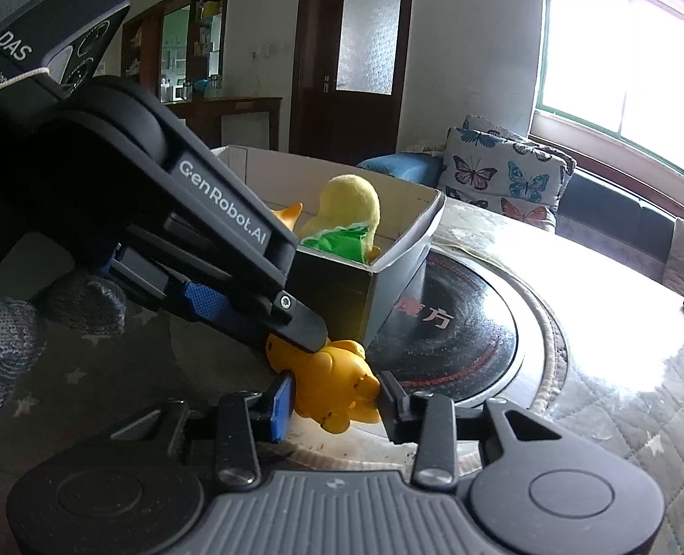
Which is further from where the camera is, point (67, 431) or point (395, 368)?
point (395, 368)

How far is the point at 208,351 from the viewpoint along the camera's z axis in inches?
7.91

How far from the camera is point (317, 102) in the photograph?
7.563ft

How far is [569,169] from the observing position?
126.5 cm

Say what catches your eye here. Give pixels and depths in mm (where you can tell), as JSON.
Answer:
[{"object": "box", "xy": [408, 260]}, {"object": "round black turntable", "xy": [462, 332], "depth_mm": 242}]

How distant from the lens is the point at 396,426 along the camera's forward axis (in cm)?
9.5

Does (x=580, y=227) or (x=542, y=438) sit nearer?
(x=542, y=438)

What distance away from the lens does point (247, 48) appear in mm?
2163

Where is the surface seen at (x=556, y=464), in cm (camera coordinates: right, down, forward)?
(4.5, 3.8, 5.2)

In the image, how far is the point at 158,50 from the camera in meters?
2.931

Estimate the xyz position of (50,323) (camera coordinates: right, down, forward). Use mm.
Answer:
(-237, 33, 195)

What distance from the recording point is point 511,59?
138.1 centimetres

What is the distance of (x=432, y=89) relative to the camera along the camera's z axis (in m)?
1.680

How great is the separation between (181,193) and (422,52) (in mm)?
2076

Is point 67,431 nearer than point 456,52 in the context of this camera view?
Yes

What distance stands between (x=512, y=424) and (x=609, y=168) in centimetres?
218.9

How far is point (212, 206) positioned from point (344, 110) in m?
2.438

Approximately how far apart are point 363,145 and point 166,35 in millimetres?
3069
